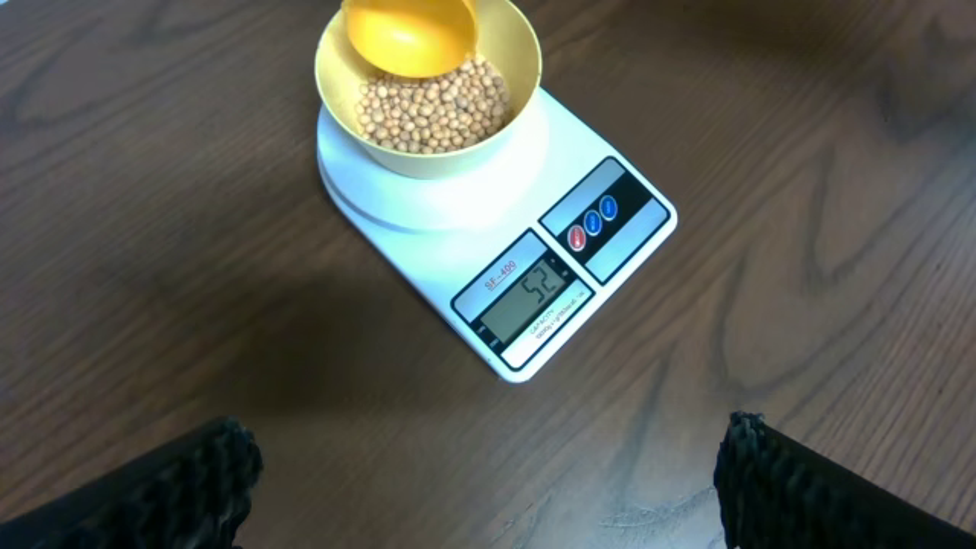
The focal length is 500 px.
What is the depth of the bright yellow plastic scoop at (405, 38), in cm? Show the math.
True span: about 6.7 cm
Edge pixels: (349, 38), (476, 38)
Apparent span = 476 - 349 = 127 px
Distance from the camera = focal length * true span / apparent span = 500 * 6.7 / 127 = 26.4 cm
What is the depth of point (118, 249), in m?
0.309
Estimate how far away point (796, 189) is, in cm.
33.4
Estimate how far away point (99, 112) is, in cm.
34.3
